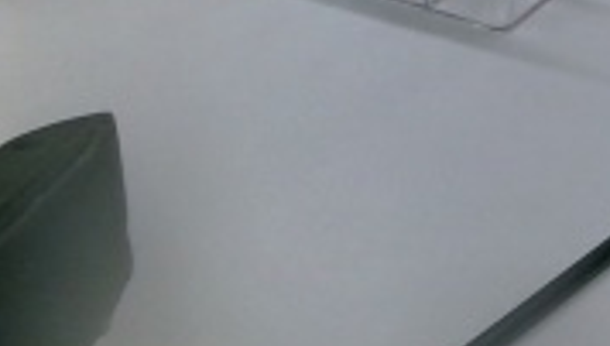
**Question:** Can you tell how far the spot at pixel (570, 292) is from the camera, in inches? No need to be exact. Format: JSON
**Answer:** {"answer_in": 8}

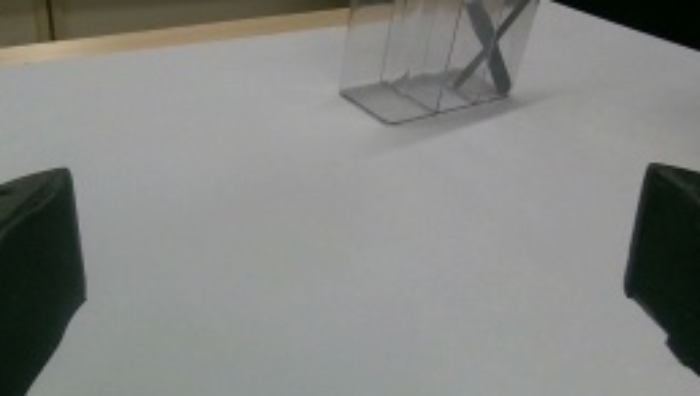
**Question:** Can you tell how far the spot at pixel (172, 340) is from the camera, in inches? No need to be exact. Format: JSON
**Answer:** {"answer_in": 8}

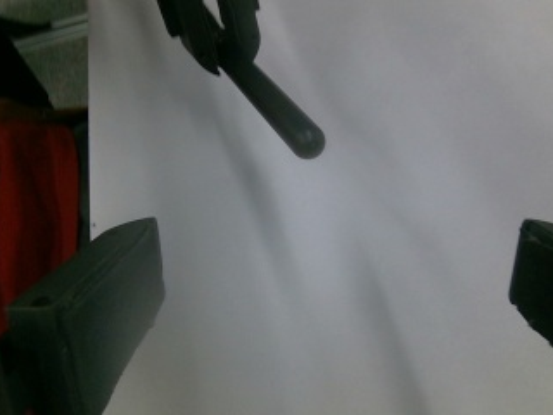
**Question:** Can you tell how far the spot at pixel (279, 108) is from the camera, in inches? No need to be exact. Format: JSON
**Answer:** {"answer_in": 5}

